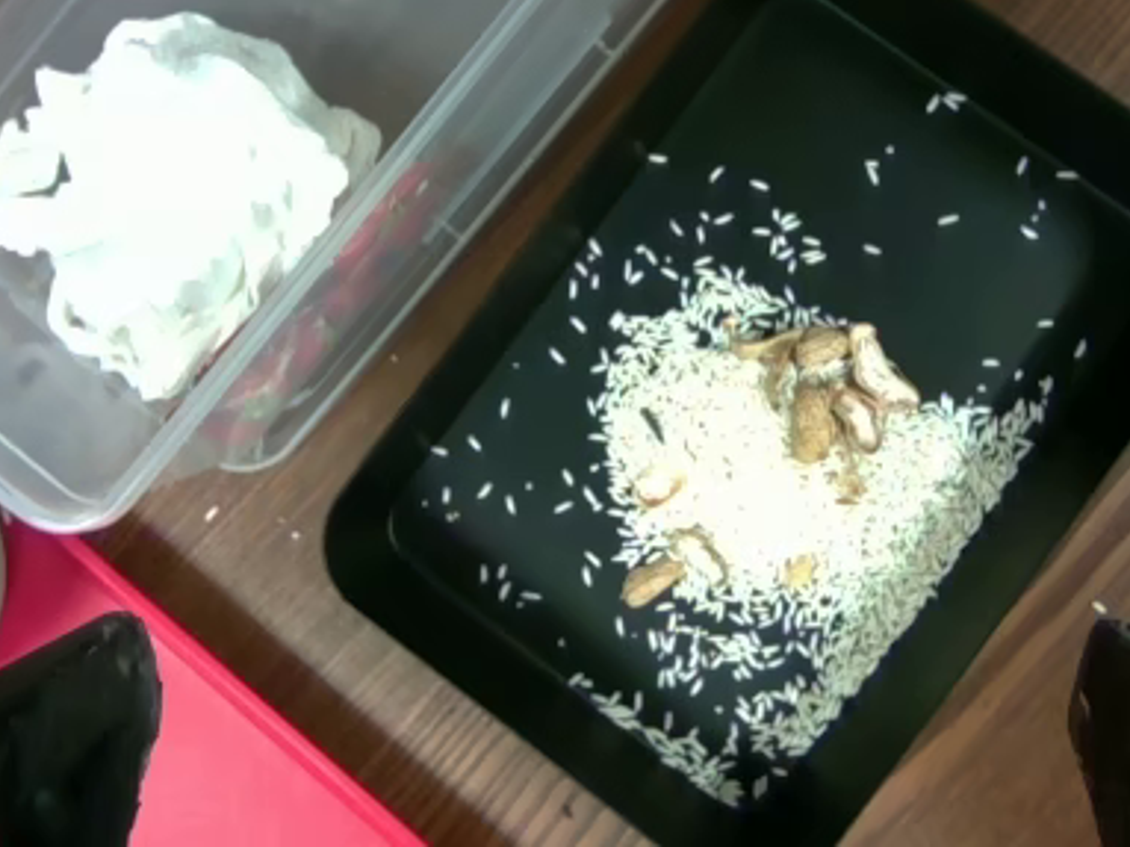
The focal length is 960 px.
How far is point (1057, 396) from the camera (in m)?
0.325
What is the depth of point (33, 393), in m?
0.308
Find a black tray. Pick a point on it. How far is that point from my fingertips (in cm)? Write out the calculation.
Where the fingertips would meet: pixel (611, 665), depth ≈ 9.5 cm
Black tray: pixel (836, 36), depth ≈ 33.7 cm
Forward = object depth − fingertip depth = 33.7 − 9.5 = 24.2 cm
Right of the fingertips ≈ 7.9 cm
Down from the fingertips ≈ -13.2 cm
Total distance = √(forward² + right² + down²) = √(24.2² + 7.9² + (-13.2)²) = 28.7 cm
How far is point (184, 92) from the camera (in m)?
0.305
